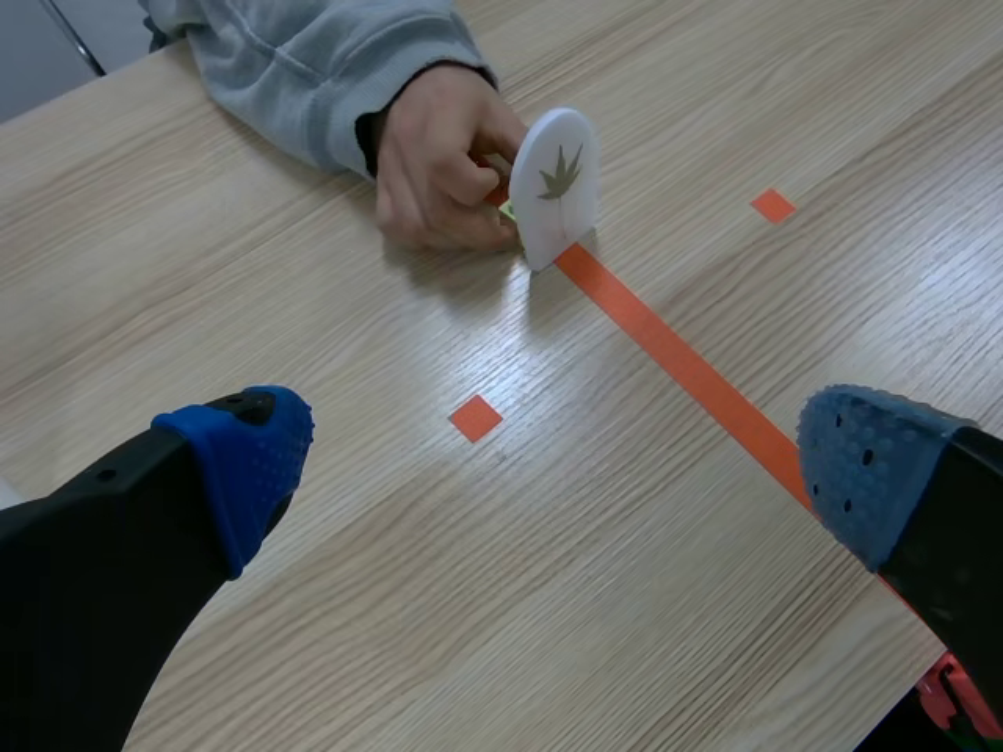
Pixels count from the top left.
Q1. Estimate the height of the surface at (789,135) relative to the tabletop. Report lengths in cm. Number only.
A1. 0.0

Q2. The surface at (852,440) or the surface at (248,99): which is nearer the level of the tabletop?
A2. surface at (248,99)

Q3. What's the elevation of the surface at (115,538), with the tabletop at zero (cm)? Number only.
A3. 21.7

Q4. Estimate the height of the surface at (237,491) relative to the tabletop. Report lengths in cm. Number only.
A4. 20.0

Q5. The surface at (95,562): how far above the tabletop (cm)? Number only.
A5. 21.9

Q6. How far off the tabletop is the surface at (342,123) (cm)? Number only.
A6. 4.6

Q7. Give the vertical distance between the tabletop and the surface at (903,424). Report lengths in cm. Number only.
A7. 20.6

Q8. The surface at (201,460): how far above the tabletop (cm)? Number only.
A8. 20.9

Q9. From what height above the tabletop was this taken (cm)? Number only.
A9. 28.7

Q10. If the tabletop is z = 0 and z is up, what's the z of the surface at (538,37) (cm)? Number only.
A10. 0.0

